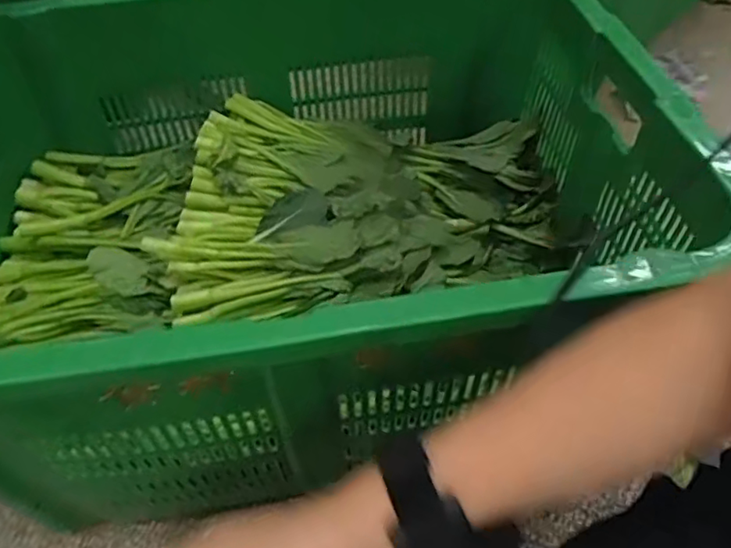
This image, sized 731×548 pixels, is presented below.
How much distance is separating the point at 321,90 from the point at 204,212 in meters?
0.242

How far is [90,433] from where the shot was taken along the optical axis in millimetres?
429

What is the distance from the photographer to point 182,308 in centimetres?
58.0

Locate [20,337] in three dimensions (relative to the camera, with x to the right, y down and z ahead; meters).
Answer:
(-0.327, 0.060, 0.574)

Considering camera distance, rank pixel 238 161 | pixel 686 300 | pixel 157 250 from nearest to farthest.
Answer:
pixel 686 300, pixel 157 250, pixel 238 161

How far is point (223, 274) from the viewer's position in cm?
59.9

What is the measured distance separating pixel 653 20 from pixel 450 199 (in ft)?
2.500

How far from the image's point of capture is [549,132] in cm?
70.4

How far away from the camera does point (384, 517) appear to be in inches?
11.06

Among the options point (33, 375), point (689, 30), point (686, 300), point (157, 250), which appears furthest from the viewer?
point (689, 30)

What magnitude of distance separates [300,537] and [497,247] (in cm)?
49.6

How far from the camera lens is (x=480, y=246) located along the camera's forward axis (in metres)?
0.694

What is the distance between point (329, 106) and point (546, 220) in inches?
12.15

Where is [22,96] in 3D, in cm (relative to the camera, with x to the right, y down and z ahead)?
(-40.5, -20.9, 71.3)

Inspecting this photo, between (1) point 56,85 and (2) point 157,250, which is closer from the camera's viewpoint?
(2) point 157,250

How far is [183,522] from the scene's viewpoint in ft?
2.095

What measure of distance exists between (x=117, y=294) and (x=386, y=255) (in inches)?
10.60

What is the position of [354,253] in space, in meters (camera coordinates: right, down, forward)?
(-0.011, -0.021, 0.603)

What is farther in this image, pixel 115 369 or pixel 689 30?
pixel 689 30

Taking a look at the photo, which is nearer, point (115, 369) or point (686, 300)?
point (686, 300)

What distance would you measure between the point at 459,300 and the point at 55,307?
1.433 feet

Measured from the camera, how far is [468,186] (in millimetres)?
751

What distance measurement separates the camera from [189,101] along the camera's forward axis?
29.66 inches
